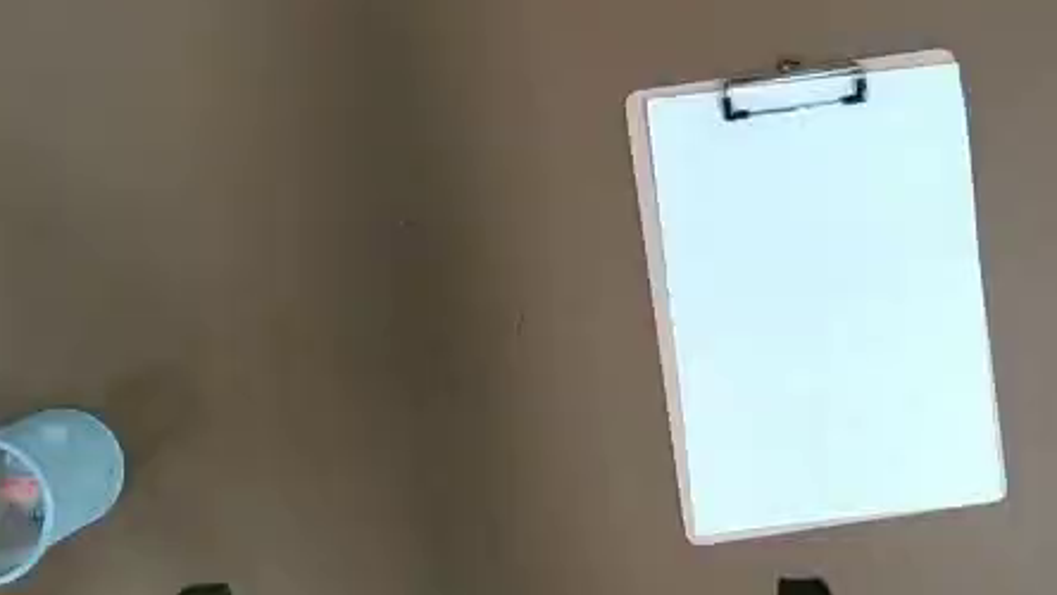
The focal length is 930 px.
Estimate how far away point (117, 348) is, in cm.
62.2
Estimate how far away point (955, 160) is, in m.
0.62
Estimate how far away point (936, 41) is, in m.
0.62
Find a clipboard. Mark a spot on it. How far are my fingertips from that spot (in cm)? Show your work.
Where the fingertips would meet: pixel (514, 586), depth ≈ 15.6 cm
Clipboard: pixel (808, 189), depth ≈ 61.8 cm
Forward = object depth − fingertip depth = 61.8 − 15.6 = 46.2 cm
Right of the fingertips ≈ 17.1 cm
Down from the fingertips ≈ -10.4 cm
Straight-line distance = √(forward² + right² + down²) = √(46.2² + 17.1² + (-10.4)²) = 50.3 cm
